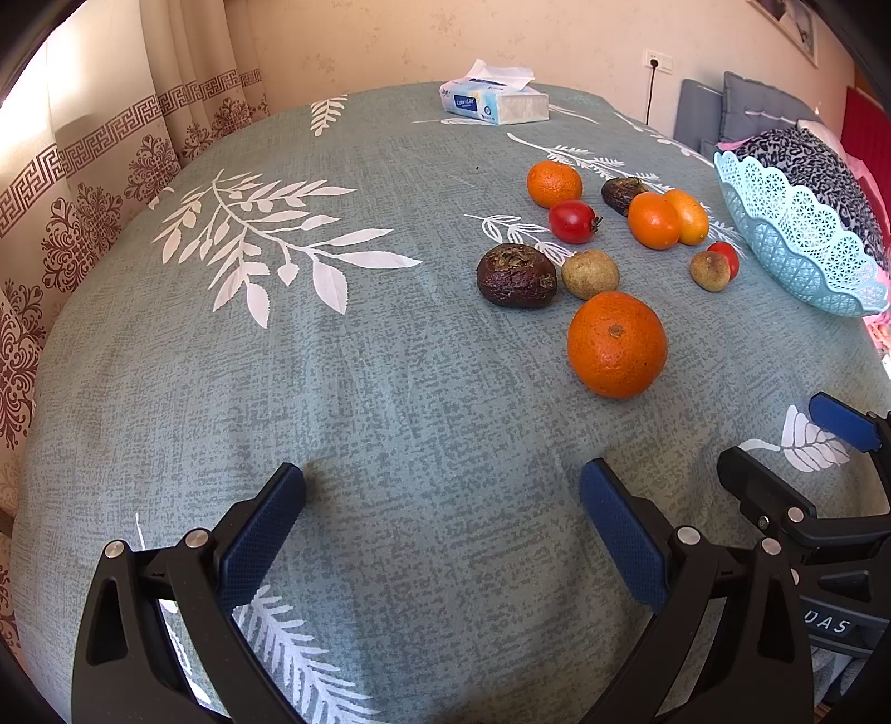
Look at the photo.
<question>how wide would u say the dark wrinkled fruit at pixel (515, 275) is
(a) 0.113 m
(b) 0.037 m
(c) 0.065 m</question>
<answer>b</answer>
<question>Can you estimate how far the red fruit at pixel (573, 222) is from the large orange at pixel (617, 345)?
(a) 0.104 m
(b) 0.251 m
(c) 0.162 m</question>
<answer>a</answer>
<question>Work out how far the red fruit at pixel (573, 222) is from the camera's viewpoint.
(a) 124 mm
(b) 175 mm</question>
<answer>b</answer>
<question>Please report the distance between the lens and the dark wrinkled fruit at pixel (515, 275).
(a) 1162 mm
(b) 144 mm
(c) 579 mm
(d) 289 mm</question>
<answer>b</answer>
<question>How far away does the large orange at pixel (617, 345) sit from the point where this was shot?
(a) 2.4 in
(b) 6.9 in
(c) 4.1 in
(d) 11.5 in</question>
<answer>c</answer>
